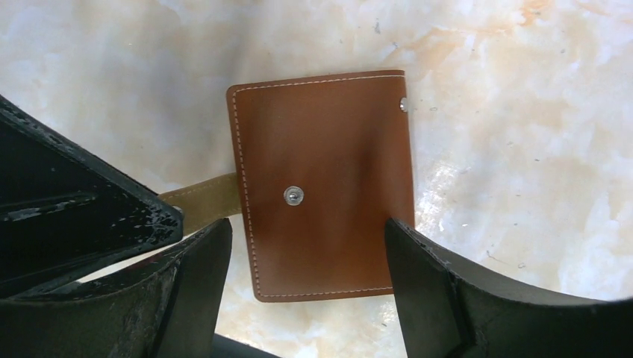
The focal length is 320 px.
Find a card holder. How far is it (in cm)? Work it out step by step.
Location: (329, 149)
Edges: (279, 81), (295, 300)
Size in pixels = sqrt((295 - 279)**2 + (300 - 81)**2) = 220 px
Real size ~ 10.3 cm
Distance from the camera = focal length * real size / size in pixels = 320 * 10.3 / 220 = 15.0 cm
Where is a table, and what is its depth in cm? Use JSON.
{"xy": [522, 149], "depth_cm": 15.6}
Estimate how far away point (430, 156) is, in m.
0.159
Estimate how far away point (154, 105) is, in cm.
16.2
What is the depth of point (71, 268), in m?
0.099
